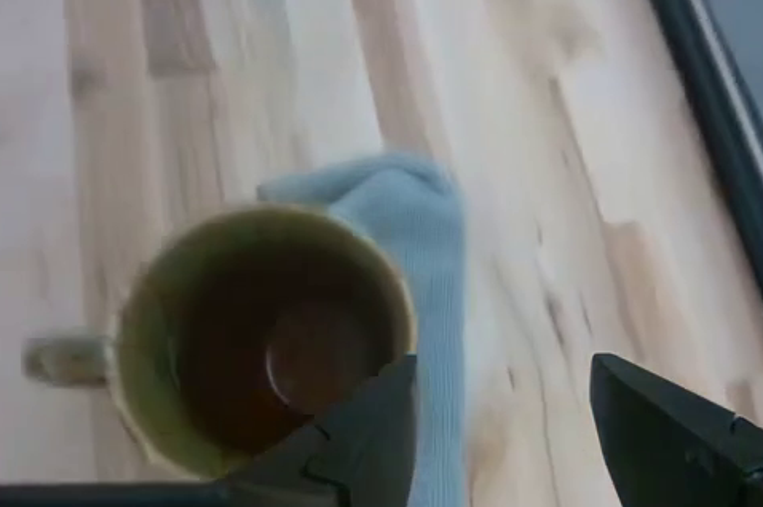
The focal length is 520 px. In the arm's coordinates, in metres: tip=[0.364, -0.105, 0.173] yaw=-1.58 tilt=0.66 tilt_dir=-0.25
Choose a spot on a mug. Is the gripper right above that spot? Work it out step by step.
Mug: pixel (265, 319)
Where the gripper would land: (414, 407)
Offset right in the picture ≈ -0.080 m
Offset up in the picture ≈ 0.042 m
Picture right, in the arm's axes = (cos(yaw), sin(yaw)) = (cos(-1.58), sin(-1.58)) = (-0.009, -1.000)
Picture up, in the arm's axes = (-sin(yaw), cos(yaw)) = (1.000, -0.009)
Move = offset right × picture right + offset up × picture up = -0.080 × (-0.009, -1.000) + 0.042 × (1.000, -0.009) = (0.043, 0.080) m
Goal = tip + move = (0.364, -0.105) + (0.043, 0.080) = (0.407, -0.025) m
Distance to move = √(0.043² + 0.080²) = 0.091 m
Lined up (within 0.02 m)? 0.091 ≥ 0.02, so no
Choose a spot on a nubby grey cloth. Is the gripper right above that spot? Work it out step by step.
Nubby grey cloth: pixel (388, 193)
Where the gripper would land: (414, 407)
Offset right in the picture ≈ -0.020 m
Offset up in the picture ≈ 0.111 m
Picture right, in the arm's axes = (cos(yaw), sin(yaw)) = (cos(-1.58), sin(-1.58)) = (-0.009, -1.000)
Picture up, in the arm's axes = (-sin(yaw), cos(yaw)) = (1.000, -0.009)
Move = offset right × picture right + offset up × picture up = -0.020 × (-0.009, -1.000) + 0.111 × (1.000, -0.009) = (0.111, 0.019) m
Goal = tip + move = (0.364, -0.105) + (0.111, 0.019) = (0.475, -0.086) m
Distance to move = √(0.111² + 0.019²) = 0.113 m
Lined up (within 0.02 m)? 0.113 ≥ 0.02, so no
